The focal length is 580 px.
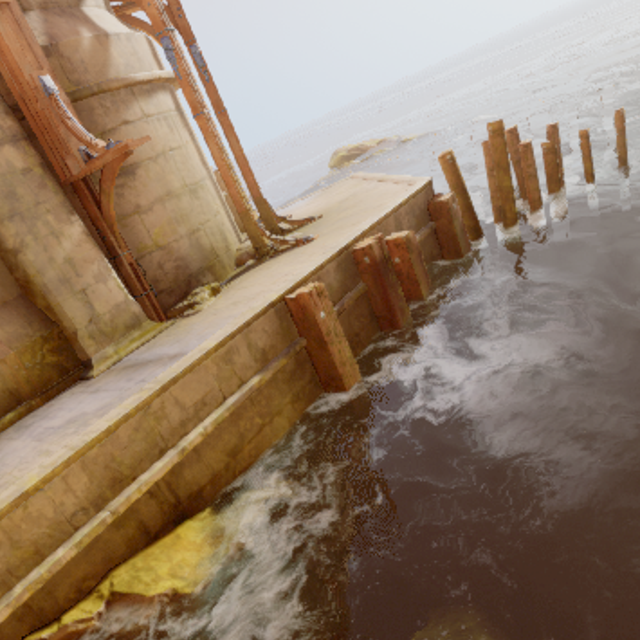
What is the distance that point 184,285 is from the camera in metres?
9.60

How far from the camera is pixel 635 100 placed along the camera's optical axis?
23921 mm

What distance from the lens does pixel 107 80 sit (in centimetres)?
894

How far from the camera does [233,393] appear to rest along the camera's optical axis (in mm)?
6881

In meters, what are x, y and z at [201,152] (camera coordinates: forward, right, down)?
(11.15, -2.22, -3.00)

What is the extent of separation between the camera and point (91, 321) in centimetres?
792

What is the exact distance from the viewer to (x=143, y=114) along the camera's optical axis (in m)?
9.50

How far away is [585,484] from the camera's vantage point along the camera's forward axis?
5.80 metres

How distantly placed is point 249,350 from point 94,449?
7.65 feet

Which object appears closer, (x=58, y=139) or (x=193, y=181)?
(x=58, y=139)

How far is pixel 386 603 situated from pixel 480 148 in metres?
26.4

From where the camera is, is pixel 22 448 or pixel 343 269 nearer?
pixel 22 448

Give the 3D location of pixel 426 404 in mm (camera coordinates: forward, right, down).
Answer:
(8522, 1572, 1309)

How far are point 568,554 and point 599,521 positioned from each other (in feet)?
1.59

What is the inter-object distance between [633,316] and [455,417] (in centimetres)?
311

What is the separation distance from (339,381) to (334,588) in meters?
2.87

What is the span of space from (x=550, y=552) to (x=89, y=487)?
441 centimetres

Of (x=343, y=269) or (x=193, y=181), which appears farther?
(x=193, y=181)

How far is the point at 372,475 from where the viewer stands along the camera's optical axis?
737cm

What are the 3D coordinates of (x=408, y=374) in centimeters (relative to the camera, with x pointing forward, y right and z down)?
(940, 143, 94)

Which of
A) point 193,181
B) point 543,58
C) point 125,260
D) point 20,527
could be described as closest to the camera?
point 20,527

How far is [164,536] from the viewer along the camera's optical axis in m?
5.87

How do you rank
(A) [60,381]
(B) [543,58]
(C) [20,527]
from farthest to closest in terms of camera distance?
(B) [543,58] > (A) [60,381] > (C) [20,527]
